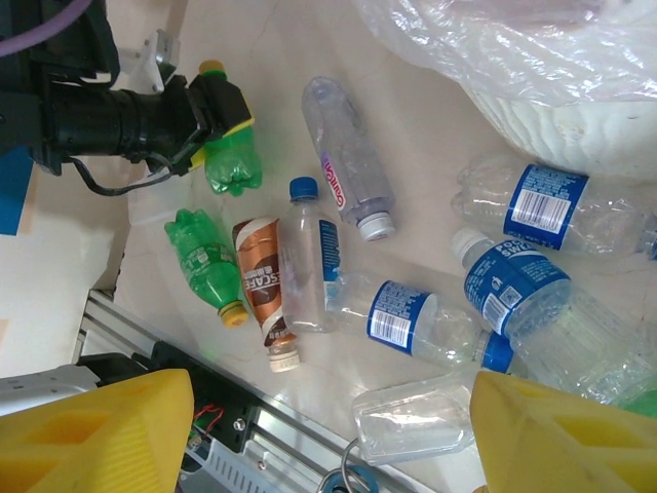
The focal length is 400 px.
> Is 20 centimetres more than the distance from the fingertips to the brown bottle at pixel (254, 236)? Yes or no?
No.
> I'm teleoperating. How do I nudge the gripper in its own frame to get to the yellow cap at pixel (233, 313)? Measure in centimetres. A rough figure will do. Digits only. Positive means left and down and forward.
[+11, +20, +31]
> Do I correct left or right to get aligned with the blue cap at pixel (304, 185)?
left
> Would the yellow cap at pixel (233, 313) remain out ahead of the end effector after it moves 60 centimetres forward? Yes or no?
No.
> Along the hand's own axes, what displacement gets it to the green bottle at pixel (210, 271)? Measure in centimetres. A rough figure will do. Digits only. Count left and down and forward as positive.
[+14, +16, +33]
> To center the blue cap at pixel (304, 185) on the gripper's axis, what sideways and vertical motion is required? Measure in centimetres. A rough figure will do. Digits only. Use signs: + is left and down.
[+3, +6]
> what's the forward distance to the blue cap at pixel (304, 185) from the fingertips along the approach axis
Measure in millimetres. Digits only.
341
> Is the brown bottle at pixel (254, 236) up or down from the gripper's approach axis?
down
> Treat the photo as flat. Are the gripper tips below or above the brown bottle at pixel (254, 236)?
Below.
